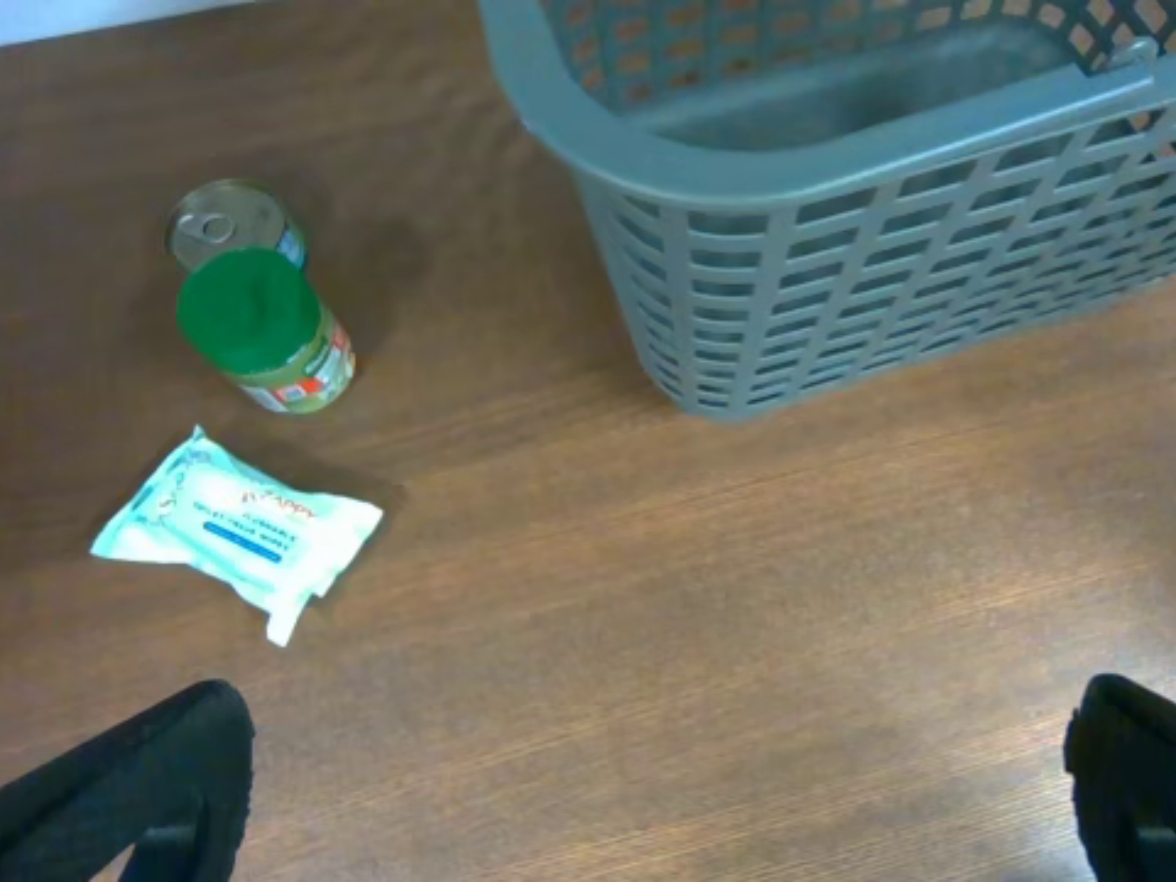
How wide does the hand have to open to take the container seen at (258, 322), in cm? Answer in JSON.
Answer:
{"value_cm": 6}
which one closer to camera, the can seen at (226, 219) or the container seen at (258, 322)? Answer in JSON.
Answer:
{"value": "container"}
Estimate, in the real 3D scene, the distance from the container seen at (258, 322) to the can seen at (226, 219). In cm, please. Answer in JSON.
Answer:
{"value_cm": 13}
